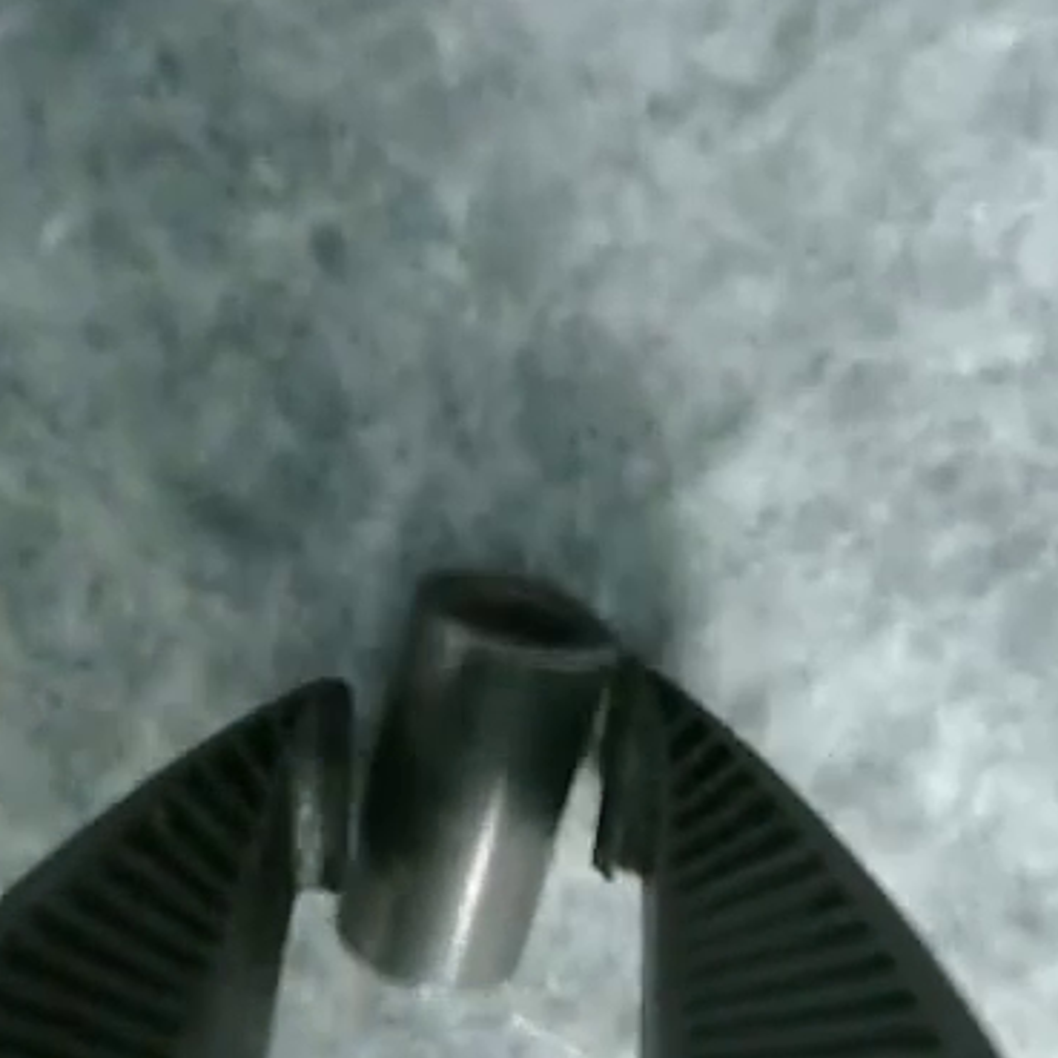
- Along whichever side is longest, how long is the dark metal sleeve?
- 3.7 centimetres
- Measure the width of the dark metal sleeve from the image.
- 1.8 centimetres
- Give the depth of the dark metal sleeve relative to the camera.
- 10.9 centimetres
